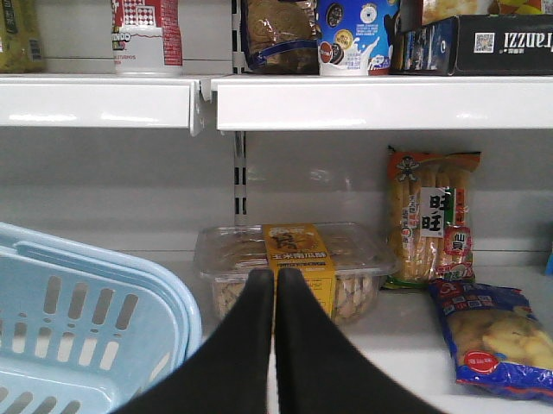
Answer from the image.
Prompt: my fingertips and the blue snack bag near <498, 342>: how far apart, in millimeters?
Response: 400 millimeters

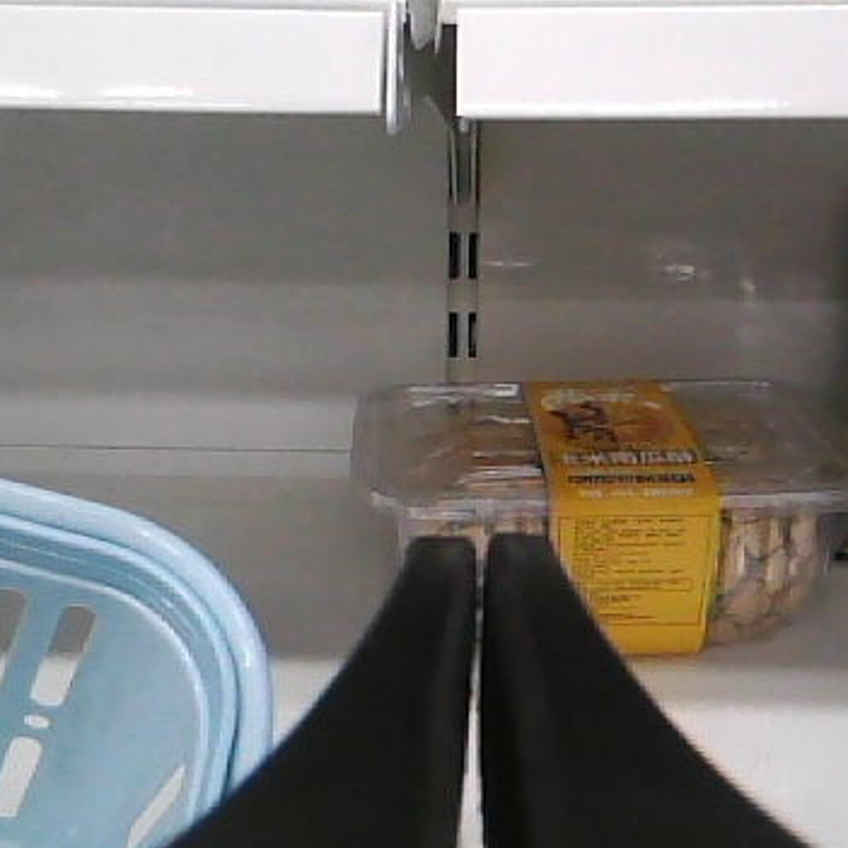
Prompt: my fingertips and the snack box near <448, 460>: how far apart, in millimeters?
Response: 433 millimeters

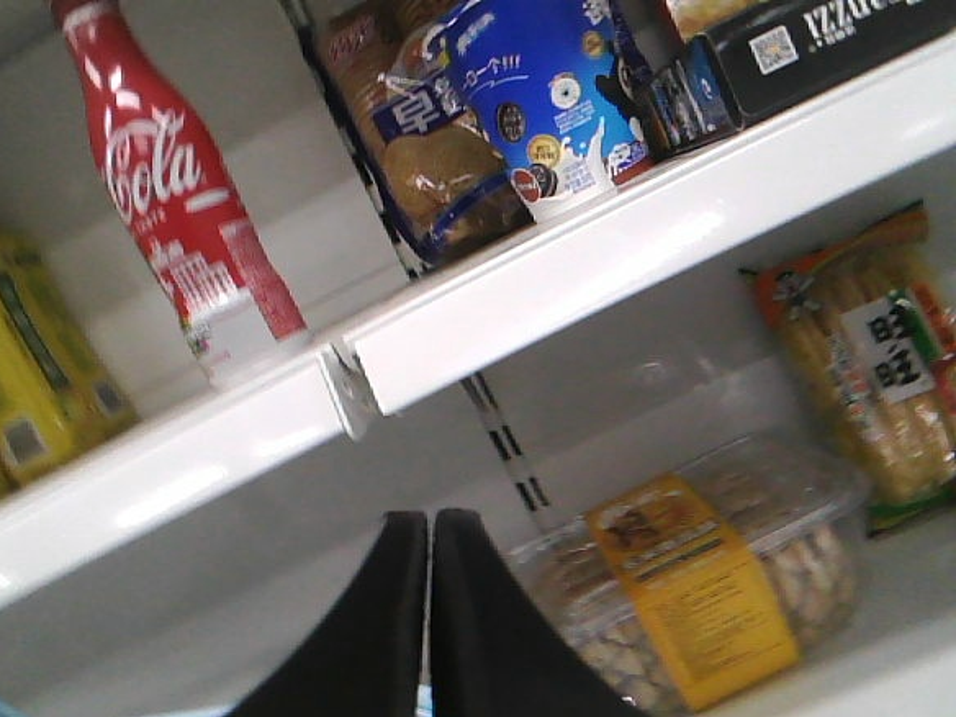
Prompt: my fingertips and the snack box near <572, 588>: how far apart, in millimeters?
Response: 405 millimeters

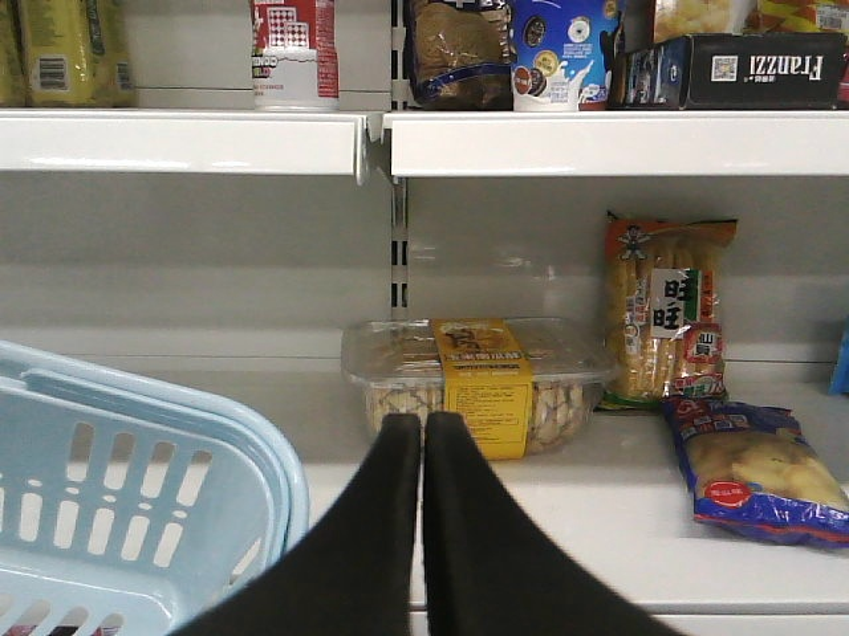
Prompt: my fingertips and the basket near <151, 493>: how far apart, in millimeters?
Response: 244 millimeters

